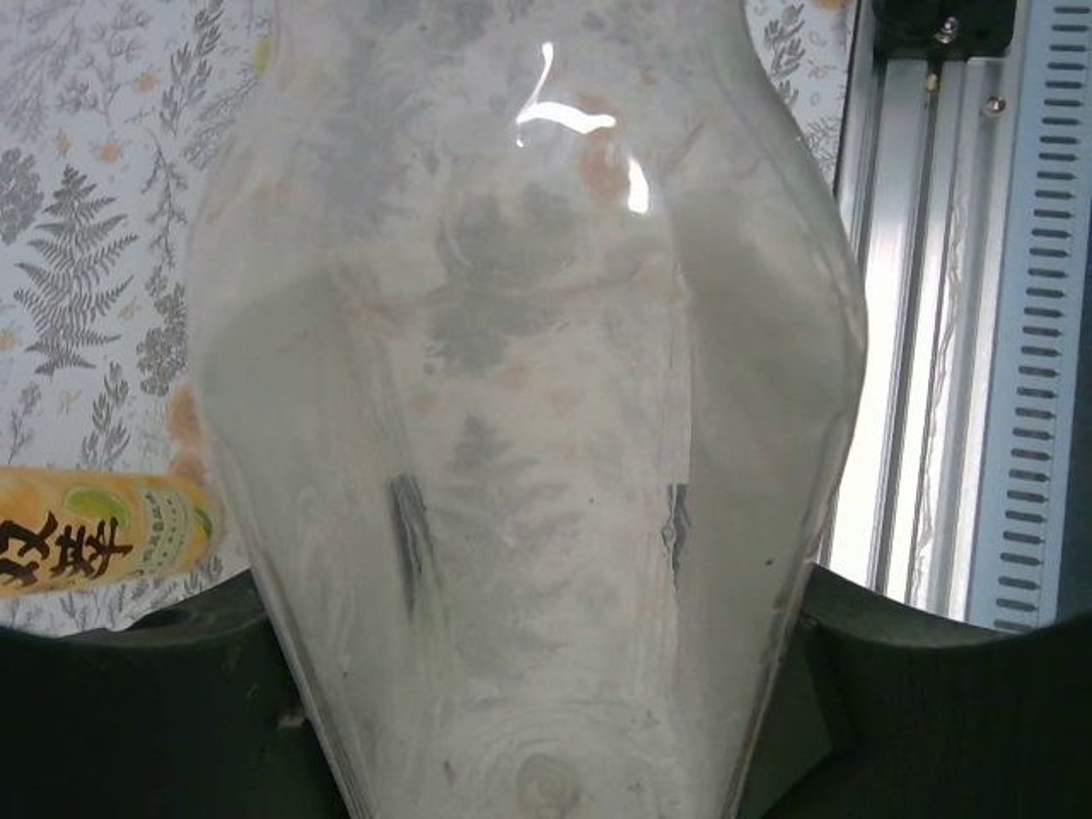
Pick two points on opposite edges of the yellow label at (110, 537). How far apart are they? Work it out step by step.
True size ≈ 5.6 cm
Opposite edges: (110, 473), (110, 580)
Size in pixels = 580 - 473 = 107 px
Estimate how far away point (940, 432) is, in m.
0.36
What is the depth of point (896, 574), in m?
0.35
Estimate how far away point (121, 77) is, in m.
0.49
